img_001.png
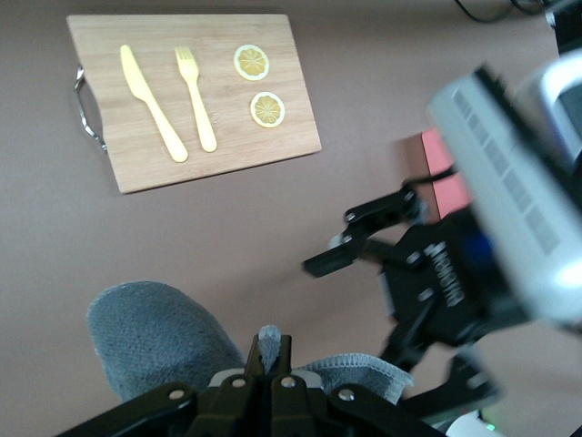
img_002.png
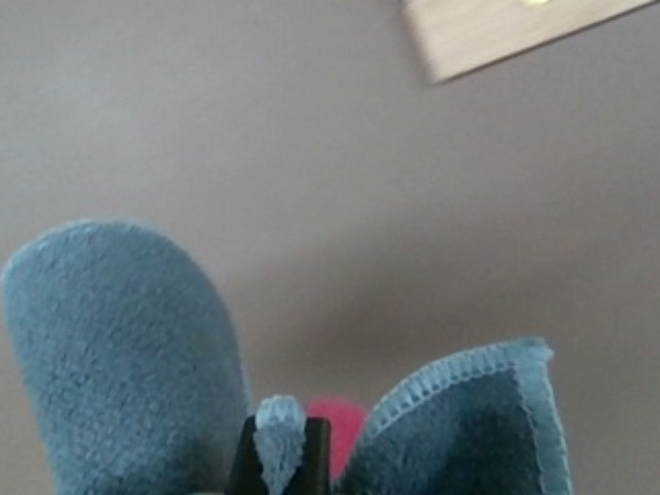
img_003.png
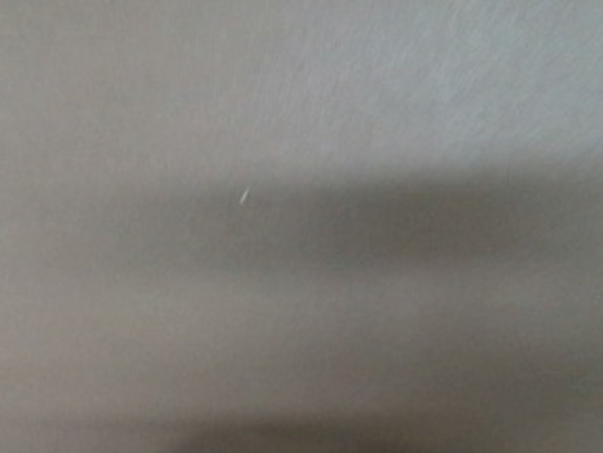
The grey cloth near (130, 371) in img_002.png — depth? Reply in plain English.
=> Depth: 0.178 m.
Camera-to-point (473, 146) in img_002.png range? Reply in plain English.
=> Point (473, 146) in img_002.png sits about 0.582 m away.
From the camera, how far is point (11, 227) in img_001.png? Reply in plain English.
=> Estimated at 0.440 m.
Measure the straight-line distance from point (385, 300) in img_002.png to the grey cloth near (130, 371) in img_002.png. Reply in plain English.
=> My estimate is 0.414 m.
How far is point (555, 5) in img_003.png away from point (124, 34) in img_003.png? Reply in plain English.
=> It's about 0.135 m.
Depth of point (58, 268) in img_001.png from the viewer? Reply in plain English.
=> Depth: 0.460 m.
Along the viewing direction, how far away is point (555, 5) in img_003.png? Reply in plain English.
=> Its depth is about 0.257 m.
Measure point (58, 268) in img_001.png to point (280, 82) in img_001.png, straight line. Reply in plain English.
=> Best guess: 0.449 m.
